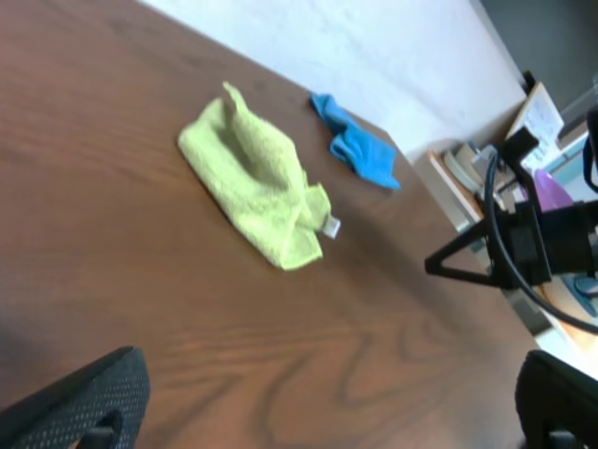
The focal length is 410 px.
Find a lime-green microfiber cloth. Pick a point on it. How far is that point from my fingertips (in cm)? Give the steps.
Where the fingertips would meet: pixel (324, 368), depth ≈ 9.5 cm
Lime-green microfiber cloth: pixel (238, 150), depth ≈ 44.8 cm
Forward = object depth − fingertip depth = 44.8 − 9.5 = 35.3 cm
Right of the fingertips ≈ -9.9 cm
Down from the fingertips ≈ -11.7 cm
Straight-line distance = √(forward² + right² + down²) = √(35.3² + (-9.9)² + (-11.7)²) = 38.5 cm
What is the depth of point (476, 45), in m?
1.08
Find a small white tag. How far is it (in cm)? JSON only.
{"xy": [332, 225], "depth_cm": 46.8}
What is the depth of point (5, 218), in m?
0.24
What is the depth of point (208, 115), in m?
0.46
